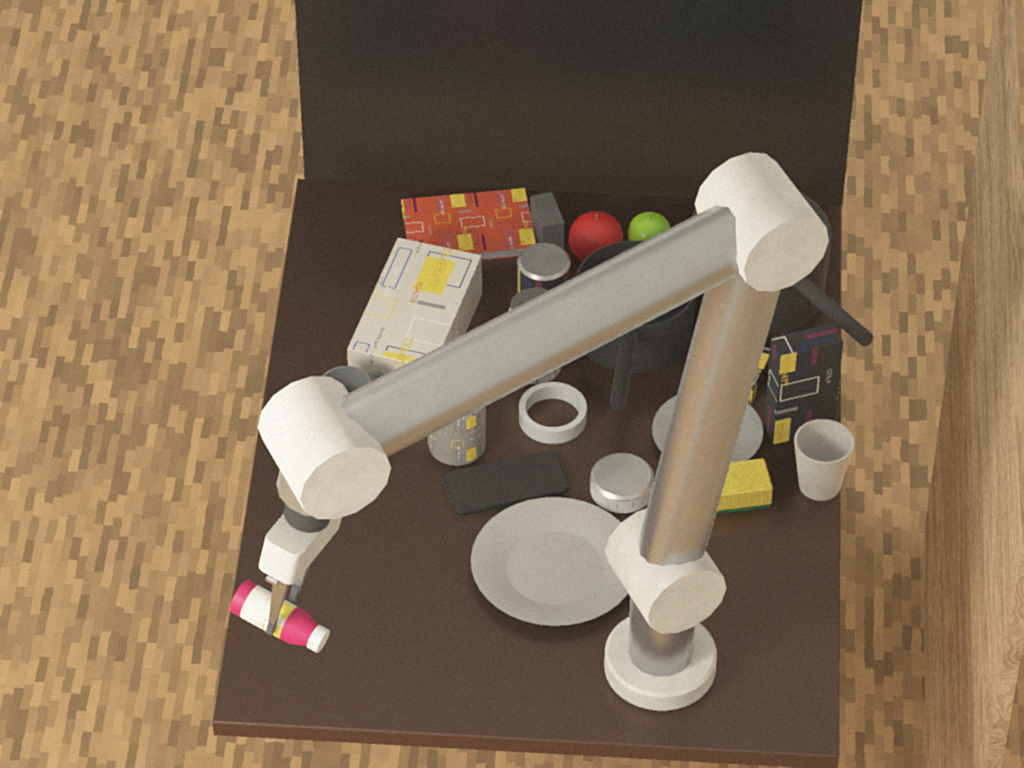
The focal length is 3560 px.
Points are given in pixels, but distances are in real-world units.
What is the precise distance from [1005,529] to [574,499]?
0.653m

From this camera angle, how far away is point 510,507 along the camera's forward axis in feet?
15.668

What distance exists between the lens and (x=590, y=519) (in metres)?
4.769

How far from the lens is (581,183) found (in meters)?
5.403

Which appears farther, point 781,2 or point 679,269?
point 781,2

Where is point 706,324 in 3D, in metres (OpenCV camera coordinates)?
(0.227, -0.070, 4.163)

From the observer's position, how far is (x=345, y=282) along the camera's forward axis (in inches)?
200.44

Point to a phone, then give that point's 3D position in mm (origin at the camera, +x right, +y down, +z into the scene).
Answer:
(505, 482), at (-9, 133, 4821)

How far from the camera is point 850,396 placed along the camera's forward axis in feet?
19.624

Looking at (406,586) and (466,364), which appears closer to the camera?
(466,364)

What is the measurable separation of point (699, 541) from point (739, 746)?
307 mm

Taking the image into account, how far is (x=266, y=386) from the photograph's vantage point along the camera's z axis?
16.246ft

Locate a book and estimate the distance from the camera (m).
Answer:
(472, 222), 5.152 m

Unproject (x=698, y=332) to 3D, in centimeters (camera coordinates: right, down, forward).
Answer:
(21.9, -6.0, 418.5)

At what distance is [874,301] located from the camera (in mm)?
6134

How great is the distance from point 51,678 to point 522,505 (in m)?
1.116

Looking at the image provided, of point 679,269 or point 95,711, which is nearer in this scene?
point 679,269

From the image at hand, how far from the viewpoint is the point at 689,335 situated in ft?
16.367

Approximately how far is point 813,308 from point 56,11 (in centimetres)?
214.0
